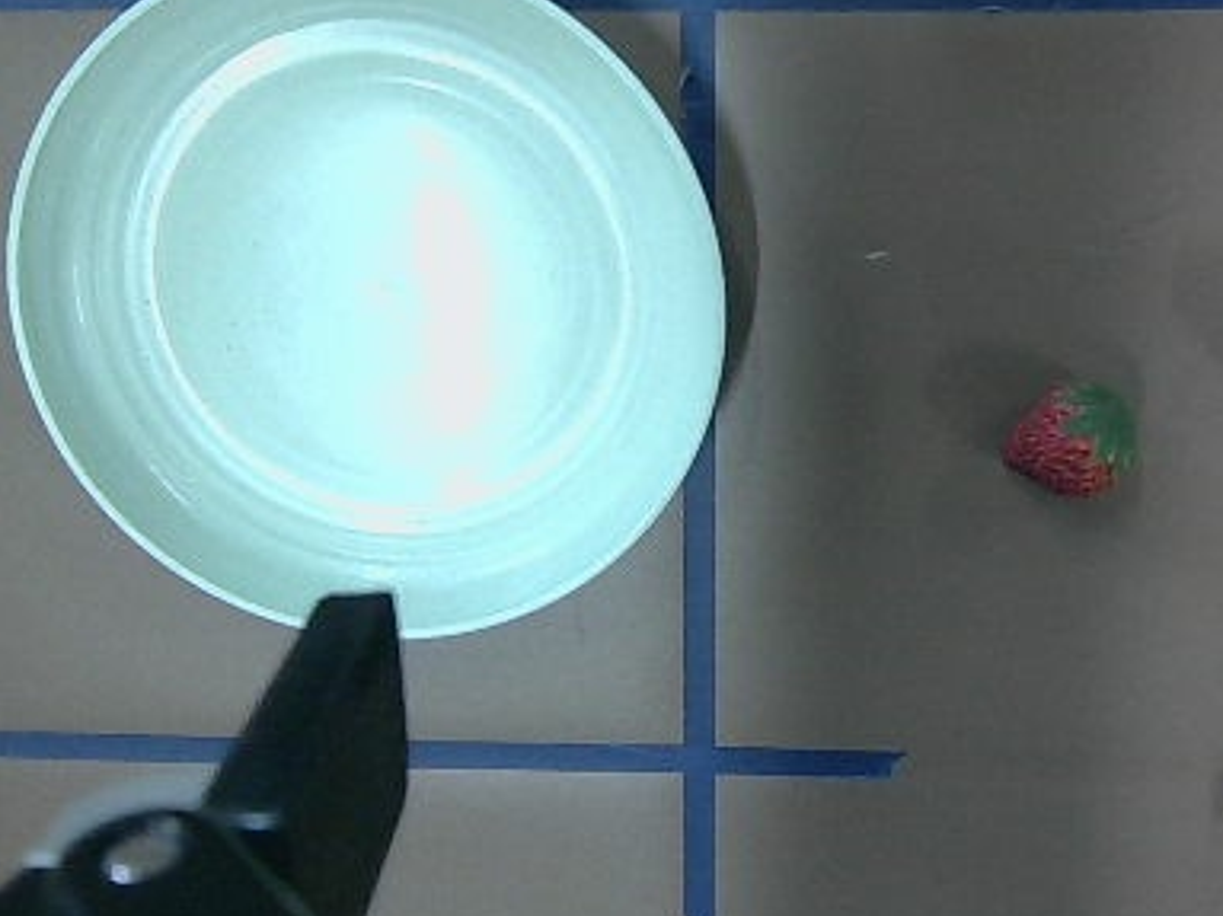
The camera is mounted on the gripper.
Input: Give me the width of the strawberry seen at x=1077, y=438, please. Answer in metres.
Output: It measures about 0.029 metres.
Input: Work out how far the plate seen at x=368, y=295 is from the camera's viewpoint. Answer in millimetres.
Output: About 423 millimetres from the camera.
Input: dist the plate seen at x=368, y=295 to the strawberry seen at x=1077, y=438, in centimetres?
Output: Somewhere around 20.1 centimetres.
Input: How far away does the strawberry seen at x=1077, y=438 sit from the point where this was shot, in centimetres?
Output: Approximately 40.5 centimetres.
